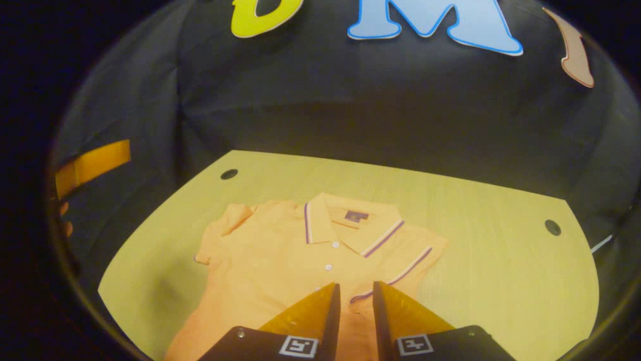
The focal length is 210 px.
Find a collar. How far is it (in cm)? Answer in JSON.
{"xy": [364, 240], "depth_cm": 32.4}
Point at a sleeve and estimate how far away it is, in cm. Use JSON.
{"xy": [237, 215], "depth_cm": 35.7}
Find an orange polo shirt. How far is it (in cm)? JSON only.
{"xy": [282, 248], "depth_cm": 30.5}
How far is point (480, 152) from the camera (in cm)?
41.9
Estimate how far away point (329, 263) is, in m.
0.289
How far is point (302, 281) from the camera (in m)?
0.261
